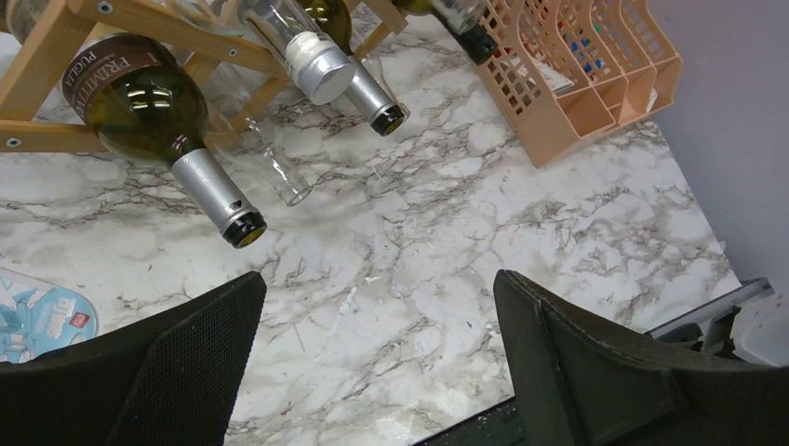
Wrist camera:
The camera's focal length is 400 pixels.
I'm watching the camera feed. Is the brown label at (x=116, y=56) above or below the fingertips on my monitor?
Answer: above
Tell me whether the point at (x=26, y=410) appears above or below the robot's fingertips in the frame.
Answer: below
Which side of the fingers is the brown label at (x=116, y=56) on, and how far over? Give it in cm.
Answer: 16 to the left
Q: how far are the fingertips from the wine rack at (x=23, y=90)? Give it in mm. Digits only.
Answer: 242
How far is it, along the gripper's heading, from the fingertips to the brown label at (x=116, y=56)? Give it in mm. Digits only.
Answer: 157
